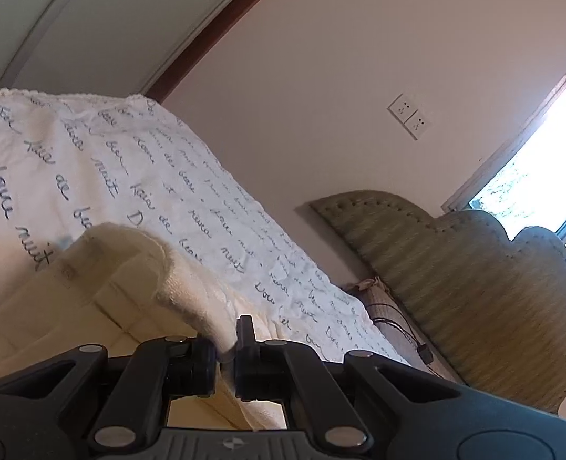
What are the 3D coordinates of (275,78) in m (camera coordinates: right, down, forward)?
(-0.018, -0.593, 1.455)

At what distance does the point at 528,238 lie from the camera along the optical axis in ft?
4.803

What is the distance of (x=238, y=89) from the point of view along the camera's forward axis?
147.9cm

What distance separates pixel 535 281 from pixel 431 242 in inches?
22.68

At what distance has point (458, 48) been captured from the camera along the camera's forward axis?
136.1 centimetres

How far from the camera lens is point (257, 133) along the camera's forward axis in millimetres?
1515

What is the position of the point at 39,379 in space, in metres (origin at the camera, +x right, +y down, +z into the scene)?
(-0.055, 0.035, 0.072)

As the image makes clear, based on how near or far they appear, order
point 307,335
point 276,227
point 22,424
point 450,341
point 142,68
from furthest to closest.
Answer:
point 450,341 > point 142,68 > point 276,227 > point 307,335 > point 22,424

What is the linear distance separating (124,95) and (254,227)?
0.989 metres

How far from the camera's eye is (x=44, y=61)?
756 millimetres

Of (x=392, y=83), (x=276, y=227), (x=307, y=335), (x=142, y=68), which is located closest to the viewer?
(x=307, y=335)

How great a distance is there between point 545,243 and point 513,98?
24.93 inches

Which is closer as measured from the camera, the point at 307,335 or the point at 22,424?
the point at 22,424

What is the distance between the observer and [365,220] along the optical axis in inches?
59.53

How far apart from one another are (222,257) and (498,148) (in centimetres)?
144.0

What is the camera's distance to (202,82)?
1482 mm

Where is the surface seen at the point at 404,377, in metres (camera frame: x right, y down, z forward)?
(0.031, 0.036, 0.089)

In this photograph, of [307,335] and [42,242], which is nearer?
[42,242]

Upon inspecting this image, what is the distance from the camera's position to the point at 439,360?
5.209 feet

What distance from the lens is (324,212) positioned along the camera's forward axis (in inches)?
59.84

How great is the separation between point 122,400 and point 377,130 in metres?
1.519

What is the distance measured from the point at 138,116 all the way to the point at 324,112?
3.375 ft

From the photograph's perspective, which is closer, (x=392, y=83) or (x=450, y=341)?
(x=392, y=83)
